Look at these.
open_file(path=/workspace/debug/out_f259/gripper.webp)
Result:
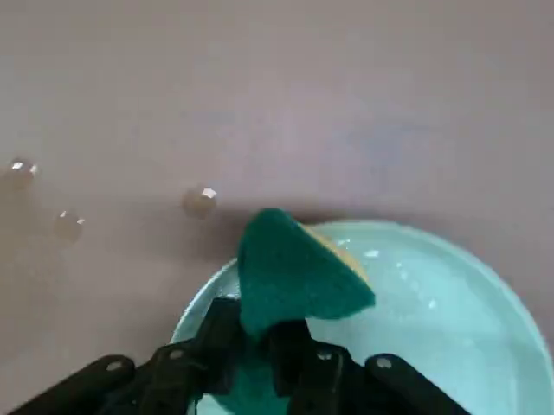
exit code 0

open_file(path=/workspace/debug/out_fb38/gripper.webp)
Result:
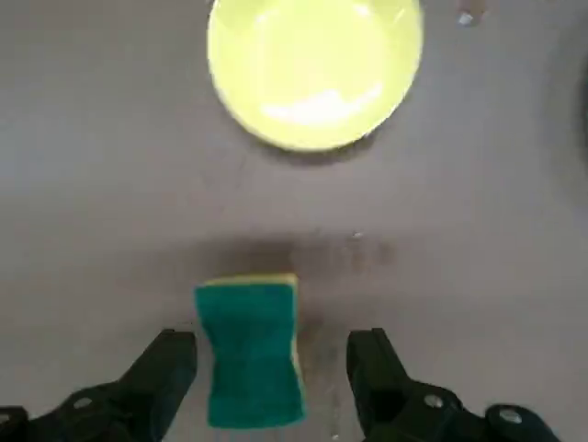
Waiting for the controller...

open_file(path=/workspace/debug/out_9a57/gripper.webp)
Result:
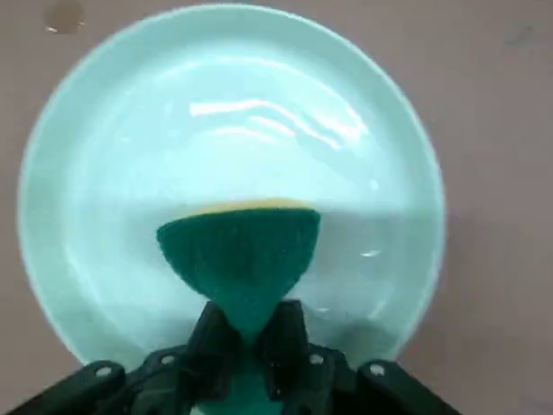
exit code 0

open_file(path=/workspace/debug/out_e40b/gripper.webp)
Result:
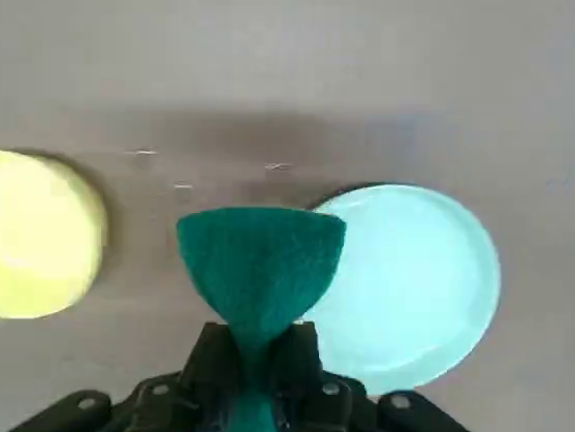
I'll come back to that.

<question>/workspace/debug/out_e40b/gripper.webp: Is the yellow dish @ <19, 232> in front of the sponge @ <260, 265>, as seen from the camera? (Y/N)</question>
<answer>N.</answer>
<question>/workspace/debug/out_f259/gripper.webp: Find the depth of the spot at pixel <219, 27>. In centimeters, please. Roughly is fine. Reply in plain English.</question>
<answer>The spot at pixel <219, 27> sits about 17 centimetres away.</answer>
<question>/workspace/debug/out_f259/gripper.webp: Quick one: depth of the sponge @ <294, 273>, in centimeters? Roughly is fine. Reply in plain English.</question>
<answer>13 centimetres.</answer>
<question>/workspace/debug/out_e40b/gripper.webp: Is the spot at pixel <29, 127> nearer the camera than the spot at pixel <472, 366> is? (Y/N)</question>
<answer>Y.</answer>
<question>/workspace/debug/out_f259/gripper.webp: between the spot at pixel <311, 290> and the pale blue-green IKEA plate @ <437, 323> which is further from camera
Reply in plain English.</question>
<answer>The pale blue-green IKEA plate @ <437, 323>, it's more distant.</answer>
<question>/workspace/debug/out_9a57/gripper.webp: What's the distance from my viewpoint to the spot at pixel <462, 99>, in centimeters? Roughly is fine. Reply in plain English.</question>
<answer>It's 16 centimetres away.</answer>
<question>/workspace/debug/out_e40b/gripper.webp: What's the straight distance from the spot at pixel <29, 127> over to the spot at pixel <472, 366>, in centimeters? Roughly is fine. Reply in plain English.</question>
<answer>Somewhere around 41 centimetres.</answer>
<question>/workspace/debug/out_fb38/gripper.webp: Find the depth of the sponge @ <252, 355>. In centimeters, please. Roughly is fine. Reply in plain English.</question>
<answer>It's 24 centimetres away.</answer>
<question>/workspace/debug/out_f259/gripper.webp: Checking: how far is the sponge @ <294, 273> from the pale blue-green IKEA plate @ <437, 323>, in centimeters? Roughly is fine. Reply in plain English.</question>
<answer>Roughly 9 centimetres in a straight line.</answer>
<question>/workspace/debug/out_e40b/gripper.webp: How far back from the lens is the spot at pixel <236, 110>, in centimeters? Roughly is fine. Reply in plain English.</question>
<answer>Approximately 29 centimetres.</answer>
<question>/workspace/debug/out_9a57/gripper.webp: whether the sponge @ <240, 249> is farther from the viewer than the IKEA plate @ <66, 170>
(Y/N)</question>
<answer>N.</answer>
